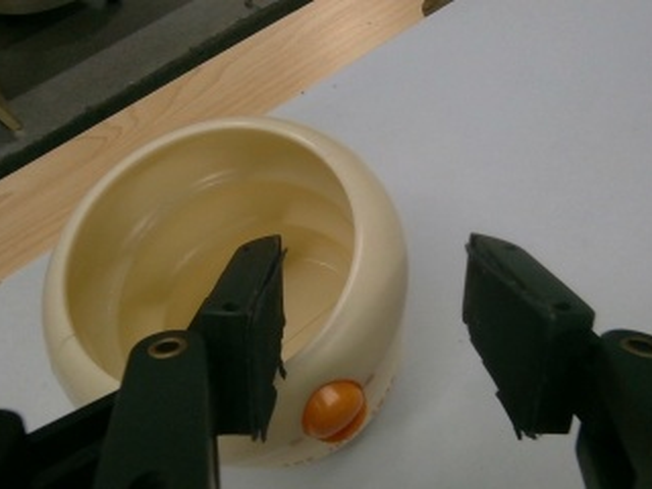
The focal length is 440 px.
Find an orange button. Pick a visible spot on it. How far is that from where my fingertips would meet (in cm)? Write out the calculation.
Where the fingertips would meet: pixel (366, 274), depth ≈ 11.4 cm
Orange button: pixel (335, 408), depth ≈ 9.9 cm
Ahead = object depth - fingertip depth = 9.9 - 11.4 = -1.5 cm
Right of the fingertips ≈ -0.8 cm
Down from the fingertips ≈ 2.9 cm
Distance = √(ahead² + right² + down²) = √((-1.5)² + (-0.8)² + 2.9²) = 3.4 cm
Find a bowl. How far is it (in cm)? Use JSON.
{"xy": [149, 235], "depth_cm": 15.2}
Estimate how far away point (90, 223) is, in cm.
13.4
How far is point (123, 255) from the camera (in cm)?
14.8
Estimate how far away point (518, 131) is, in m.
0.244
